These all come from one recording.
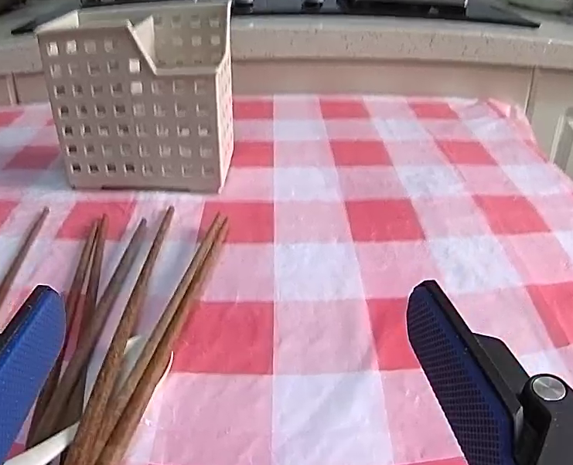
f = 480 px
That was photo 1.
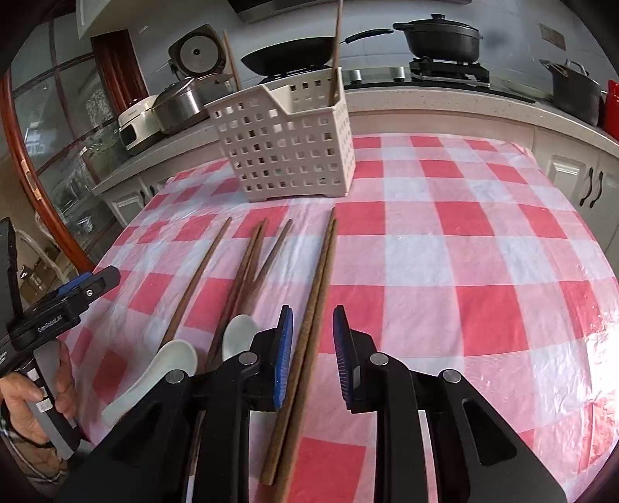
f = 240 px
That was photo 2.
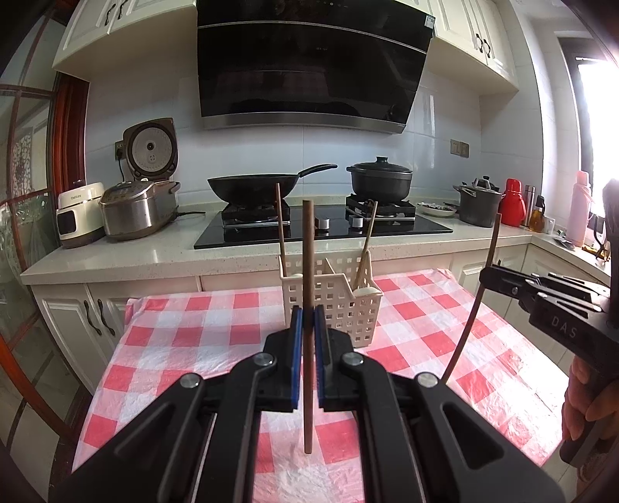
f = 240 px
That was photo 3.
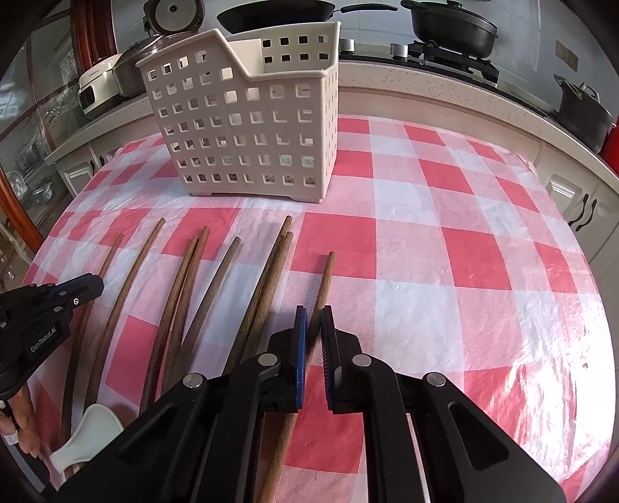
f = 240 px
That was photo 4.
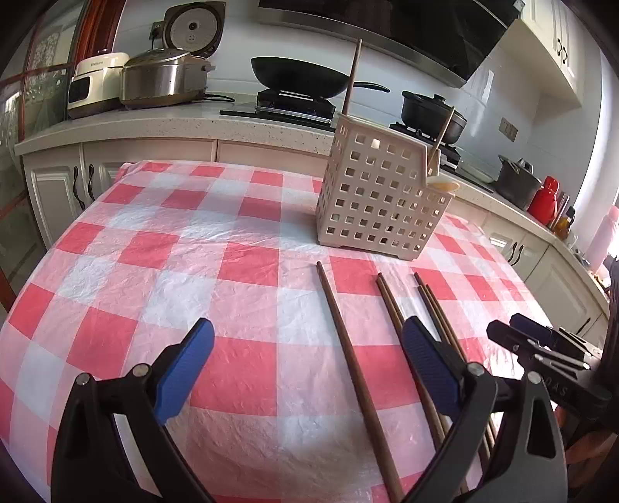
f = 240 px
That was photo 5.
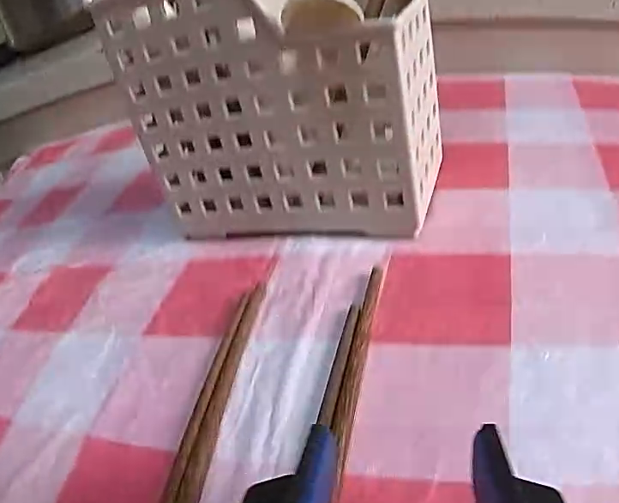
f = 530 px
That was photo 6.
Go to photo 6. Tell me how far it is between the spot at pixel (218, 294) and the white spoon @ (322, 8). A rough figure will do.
About 14 cm.
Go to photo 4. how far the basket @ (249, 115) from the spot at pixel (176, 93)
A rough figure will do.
About 6 cm apart.
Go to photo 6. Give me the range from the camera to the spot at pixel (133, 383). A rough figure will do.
Roughly 22 cm from the viewpoint.
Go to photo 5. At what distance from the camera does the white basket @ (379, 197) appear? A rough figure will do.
About 24 cm from the camera.
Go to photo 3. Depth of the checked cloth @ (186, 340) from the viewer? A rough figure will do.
Approximately 38 cm.
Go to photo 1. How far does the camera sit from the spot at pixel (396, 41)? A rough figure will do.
The spot at pixel (396, 41) sits about 54 cm away.
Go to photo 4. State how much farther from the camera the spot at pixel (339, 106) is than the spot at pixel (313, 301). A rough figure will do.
Around 19 cm deeper.
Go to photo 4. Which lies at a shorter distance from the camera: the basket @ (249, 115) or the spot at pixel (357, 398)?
The spot at pixel (357, 398) is in front.
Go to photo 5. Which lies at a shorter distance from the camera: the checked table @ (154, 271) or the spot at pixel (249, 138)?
Pretty sure it's the checked table @ (154, 271).
